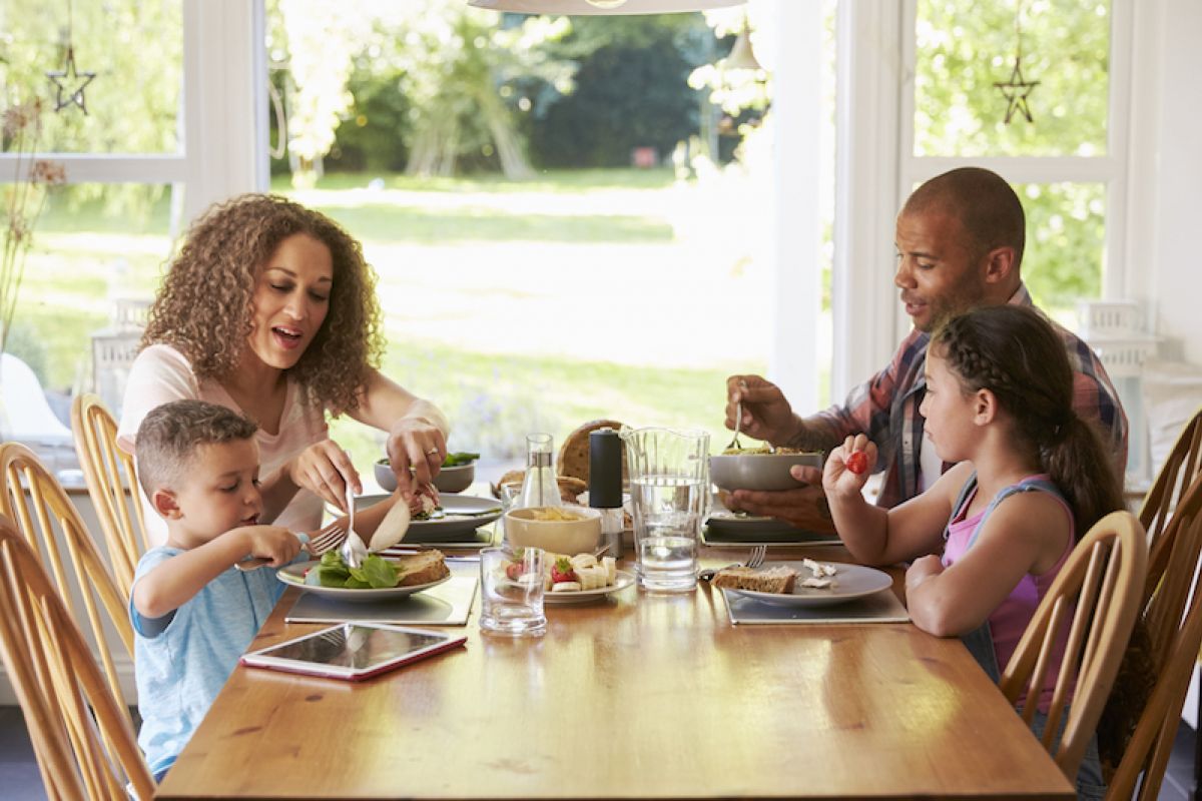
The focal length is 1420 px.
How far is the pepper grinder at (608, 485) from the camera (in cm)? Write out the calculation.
Edges: (608, 428), (607, 555)
Actual size ≈ 17.8 cm
Apparent size = √((608 − 607)² + (555 − 428)²) = 127 px
Distance = focal length × actual size / apparent size = 1420 × 17.8 / 127 = 199.0 cm
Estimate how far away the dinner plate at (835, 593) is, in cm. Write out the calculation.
Edges: (726, 589), (870, 596)
Actual size ≈ 17.6 cm
Apparent size = √((870 − 726)² + (596 − 589)²) = 144 px
Distance = focal length × actual size / apparent size = 1420 × 17.6 / 144 = 173.6 cm
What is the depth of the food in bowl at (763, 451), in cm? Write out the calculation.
Edges: (722, 451), (816, 451)
Actual size ≈ 14.1 cm
Apparent size = 816 − 722 = 94 px
Distance = focal length × actual size / apparent size = 1420 × 14.1 / 94 = 213.0 cm
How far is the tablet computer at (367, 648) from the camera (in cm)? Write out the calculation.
Edges: (251, 652), (449, 650)
Actual size ≈ 20.8 cm
Apparent size = √((449 − 251)² + (652 − 650)²) = 198 px
Distance = focal length × actual size / apparent size = 1420 × 20.8 / 198 = 149.2 cm
